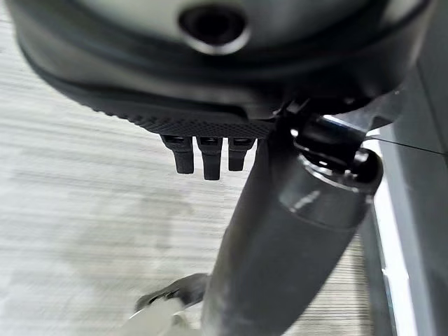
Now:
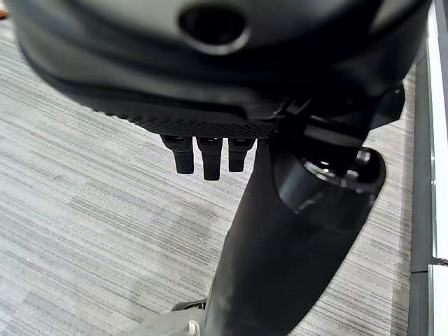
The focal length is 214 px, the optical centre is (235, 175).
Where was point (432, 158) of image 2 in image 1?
hidden
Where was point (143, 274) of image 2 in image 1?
[133, 219]
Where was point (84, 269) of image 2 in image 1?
[68, 232]
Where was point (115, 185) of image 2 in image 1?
[67, 146]
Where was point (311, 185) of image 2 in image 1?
on the gripper
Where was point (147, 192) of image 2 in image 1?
[106, 145]
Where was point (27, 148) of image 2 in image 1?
out of view
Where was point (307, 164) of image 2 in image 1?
moved
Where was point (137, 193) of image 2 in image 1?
[95, 149]
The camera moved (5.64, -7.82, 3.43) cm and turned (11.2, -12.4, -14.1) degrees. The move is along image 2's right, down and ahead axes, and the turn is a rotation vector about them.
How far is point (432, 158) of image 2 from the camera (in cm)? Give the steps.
Match in image 1: hidden, so can't triangulate
Depth ≈ 73.7 cm
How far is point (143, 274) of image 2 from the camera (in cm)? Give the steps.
Match in image 1: (133, 219)
Lens distortion: small
Without the rotation = (133, 219) rotated by (-11.2, 12.4, 14.1) degrees = (169, 239)
Disparity in y = 239 − 274 = -35 px
Pixels from centre = 239 − 175 = 64 px
Depth = (focal length × move down − pixels from centre × move ahead) ÷ disparity = (214 × (-7.82) − 64 × 3.43) ÷ (-35) = (-1673.48 − 219.52) ÷ (-35) = -1893 ÷ (-35) = 54.1 cm
